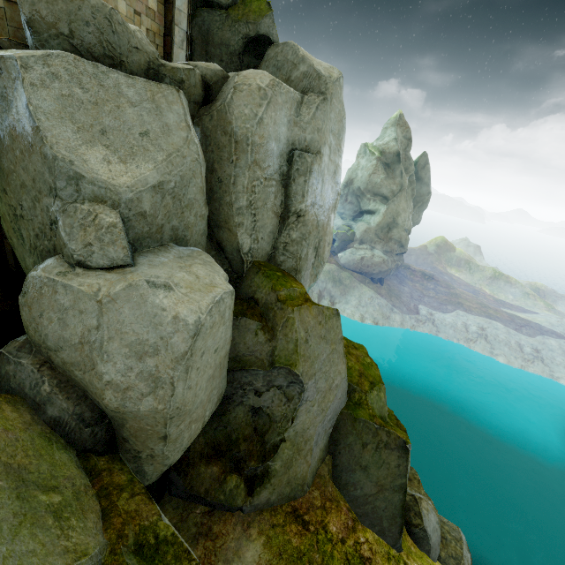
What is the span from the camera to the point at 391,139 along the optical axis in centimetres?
5341

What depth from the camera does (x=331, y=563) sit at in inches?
344

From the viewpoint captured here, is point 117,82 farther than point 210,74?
No

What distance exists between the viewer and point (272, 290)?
34.2 ft

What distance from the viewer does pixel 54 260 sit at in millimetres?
6547

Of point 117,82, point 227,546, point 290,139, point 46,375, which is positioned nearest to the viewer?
point 46,375

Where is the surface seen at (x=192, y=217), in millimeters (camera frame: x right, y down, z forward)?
(-2825, -2046, 8906)

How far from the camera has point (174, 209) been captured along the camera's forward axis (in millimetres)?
8102

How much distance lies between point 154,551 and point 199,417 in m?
2.74

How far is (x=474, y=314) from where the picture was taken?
48344mm

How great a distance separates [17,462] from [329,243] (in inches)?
556

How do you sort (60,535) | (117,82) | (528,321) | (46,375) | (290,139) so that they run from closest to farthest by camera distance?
(60,535), (46,375), (117,82), (290,139), (528,321)

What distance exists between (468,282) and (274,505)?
237ft

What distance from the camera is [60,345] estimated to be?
20.3 ft

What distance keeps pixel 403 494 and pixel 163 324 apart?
1286cm

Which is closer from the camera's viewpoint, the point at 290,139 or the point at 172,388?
the point at 172,388

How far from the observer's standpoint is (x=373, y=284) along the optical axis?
50.1 m

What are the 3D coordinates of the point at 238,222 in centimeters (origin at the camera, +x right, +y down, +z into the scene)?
(-162, -224, 1048)

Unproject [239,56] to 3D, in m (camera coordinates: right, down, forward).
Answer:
(-2.09, -11.00, 13.77)

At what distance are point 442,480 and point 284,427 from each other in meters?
35.5

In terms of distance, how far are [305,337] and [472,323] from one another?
1880 inches

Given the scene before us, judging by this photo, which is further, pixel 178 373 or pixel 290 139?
pixel 290 139

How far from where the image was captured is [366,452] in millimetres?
12141
